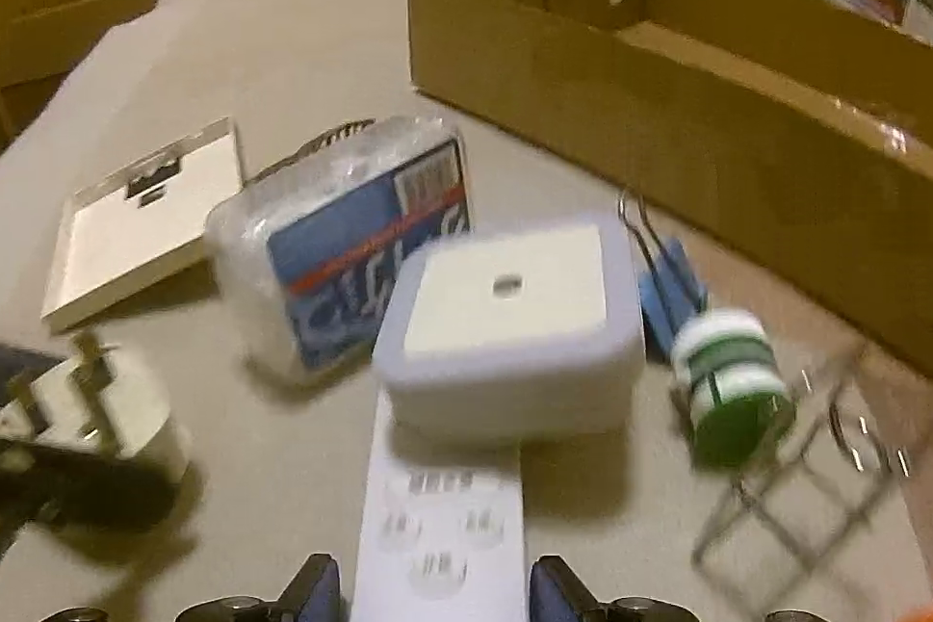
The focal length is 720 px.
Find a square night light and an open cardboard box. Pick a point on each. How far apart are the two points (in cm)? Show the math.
Square night light: pixel (514, 329), depth: about 14.8 cm
Open cardboard box: pixel (774, 146), depth: about 21.9 cm
Difference in the image plane: about 12.5 cm
Depth difference = 21.9 - 14.8 = 7.1 cm
Straight-line distance = sqrt(difference in the image plane^2 + depth difference^2) = sqrt(12.5^2 + 7.1^2) = 14.4 cm
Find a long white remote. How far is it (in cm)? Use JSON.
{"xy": [442, 601], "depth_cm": 13.3}
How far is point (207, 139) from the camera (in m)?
0.291
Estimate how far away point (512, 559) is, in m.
0.138
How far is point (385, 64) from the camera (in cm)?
39.5
